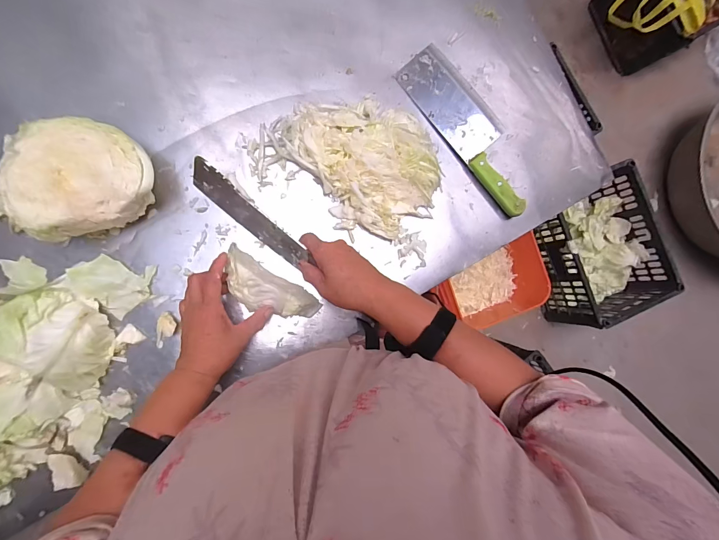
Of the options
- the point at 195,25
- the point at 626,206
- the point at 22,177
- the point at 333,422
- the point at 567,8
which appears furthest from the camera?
the point at 567,8

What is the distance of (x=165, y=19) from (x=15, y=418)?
1.808ft

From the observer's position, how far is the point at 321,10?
0.52m

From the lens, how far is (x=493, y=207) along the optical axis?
556 millimetres

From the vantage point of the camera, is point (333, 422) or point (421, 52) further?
point (421, 52)

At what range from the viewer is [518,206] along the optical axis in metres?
0.54

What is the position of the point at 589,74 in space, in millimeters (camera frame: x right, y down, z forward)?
(992, -843, 1516)

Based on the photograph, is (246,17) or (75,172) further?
(246,17)

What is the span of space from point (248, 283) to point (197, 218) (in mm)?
134

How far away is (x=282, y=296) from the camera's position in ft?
1.48

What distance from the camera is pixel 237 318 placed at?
1.638 feet

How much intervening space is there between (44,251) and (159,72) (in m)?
0.29

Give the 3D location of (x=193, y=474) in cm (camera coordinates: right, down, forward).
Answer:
(-10.3, 12.7, 21.9)

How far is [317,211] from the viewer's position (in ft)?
1.72

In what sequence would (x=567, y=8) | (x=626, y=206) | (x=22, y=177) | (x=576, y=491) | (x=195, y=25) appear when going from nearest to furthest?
(x=576, y=491), (x=22, y=177), (x=195, y=25), (x=626, y=206), (x=567, y=8)

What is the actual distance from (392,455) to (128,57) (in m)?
0.60

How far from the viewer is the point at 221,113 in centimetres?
50.5

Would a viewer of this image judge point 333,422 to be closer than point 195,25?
Yes

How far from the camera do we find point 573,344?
137.9 cm

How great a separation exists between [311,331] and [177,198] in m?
0.27

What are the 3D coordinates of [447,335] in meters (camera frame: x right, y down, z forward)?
(0.092, 0.068, 0.367)

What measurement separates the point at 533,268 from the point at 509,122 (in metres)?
0.62

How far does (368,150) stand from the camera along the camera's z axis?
0.48 m
